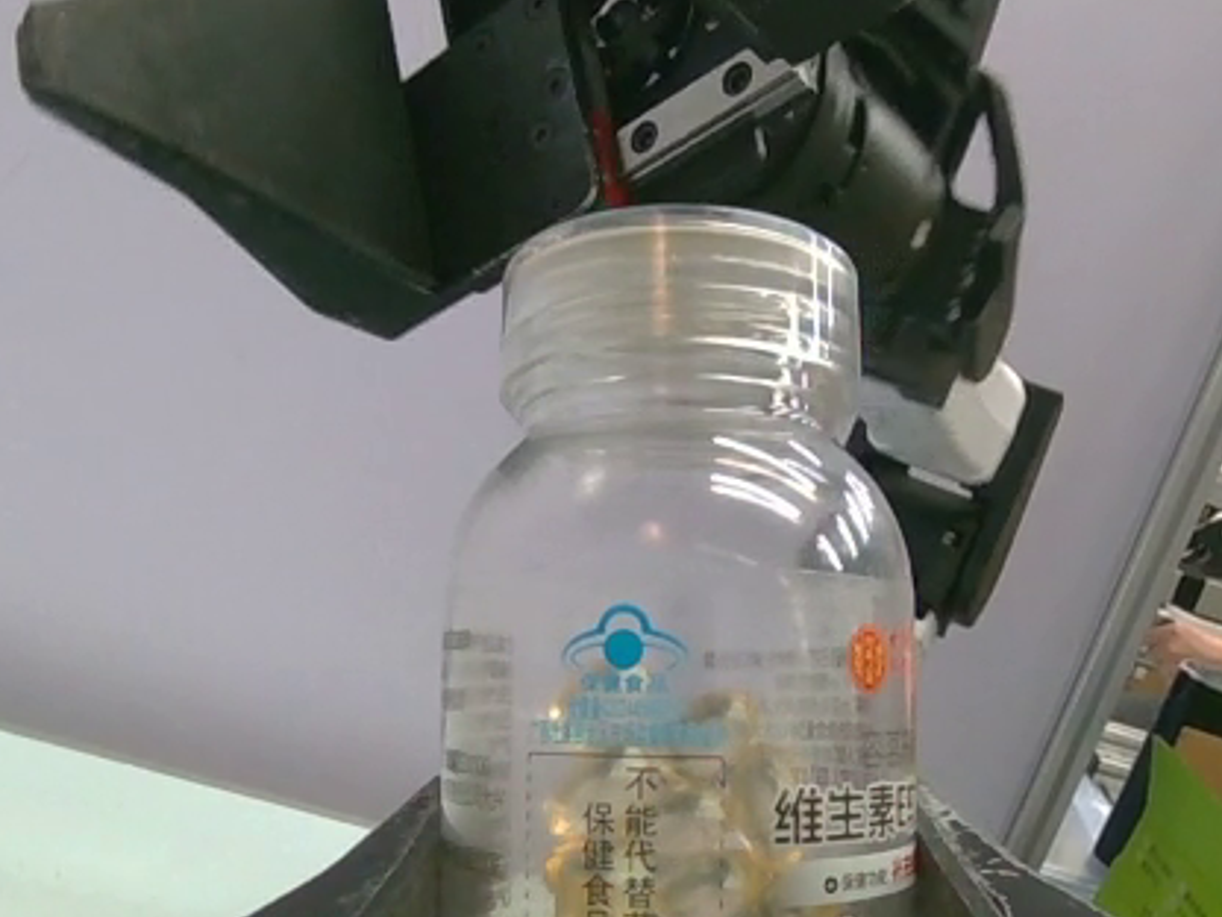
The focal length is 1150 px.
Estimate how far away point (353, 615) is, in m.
0.854
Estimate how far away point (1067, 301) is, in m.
0.743
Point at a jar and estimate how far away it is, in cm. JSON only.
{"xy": [677, 777], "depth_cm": 10.6}
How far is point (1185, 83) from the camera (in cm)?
69.4
